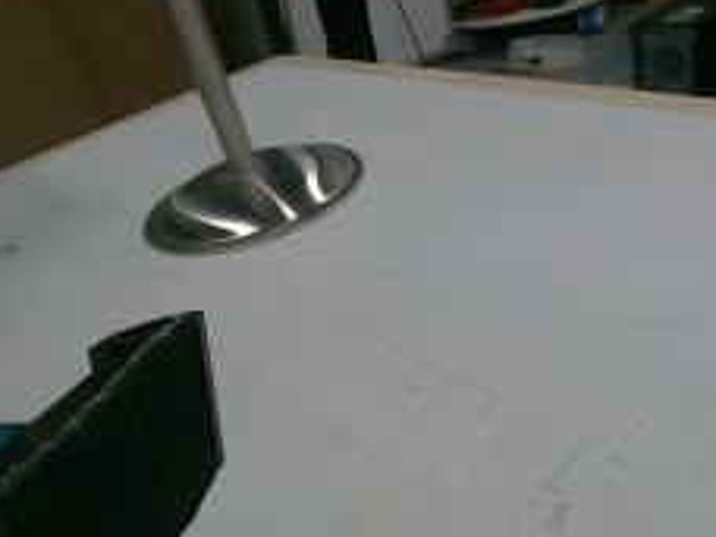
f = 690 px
From the lens, point x=711, y=146 is about 367 mm away.
From the viewpoint of this photo, point x=460, y=299 is 308 mm away.
The estimated distance from point x=92, y=419 to point x=42, y=4 is 2023 mm.
The camera is separated from point x=42, y=4 by 1838 mm.
